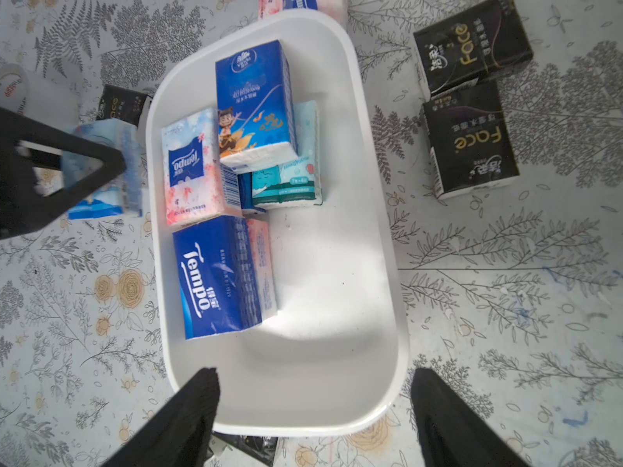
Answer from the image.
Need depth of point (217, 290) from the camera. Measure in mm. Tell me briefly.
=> The depth at point (217, 290) is 172 millimeters.
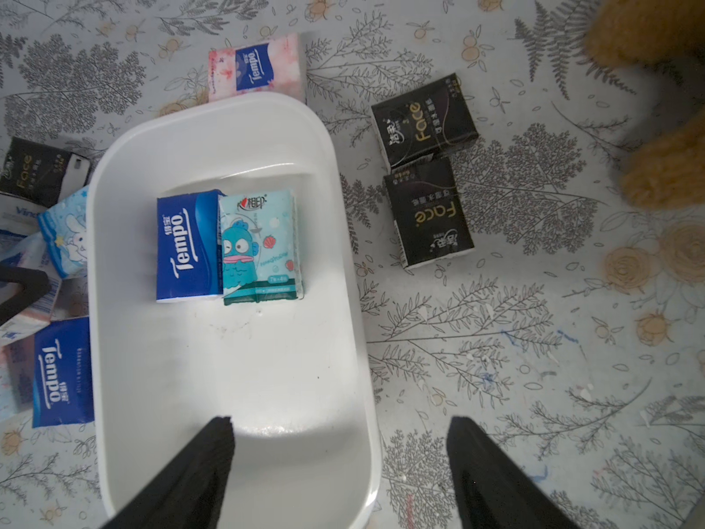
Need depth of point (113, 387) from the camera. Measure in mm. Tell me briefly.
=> The depth at point (113, 387) is 176 millimeters.
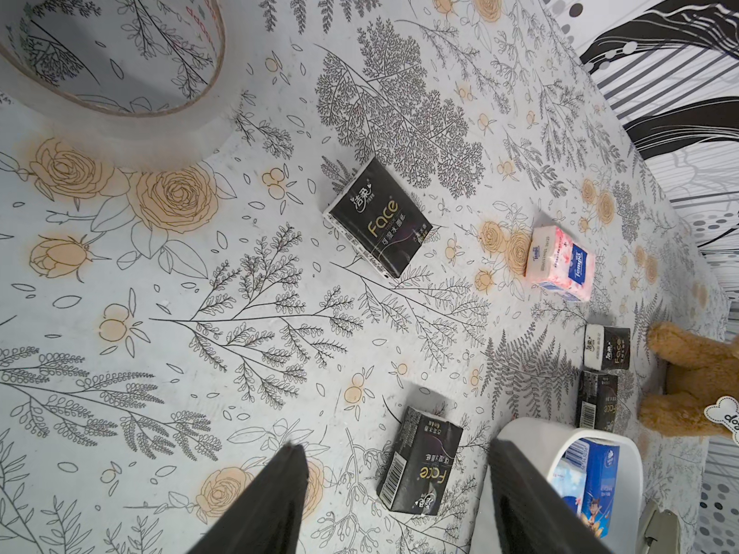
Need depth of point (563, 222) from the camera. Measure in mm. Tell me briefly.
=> The depth at point (563, 222) is 332 millimeters.
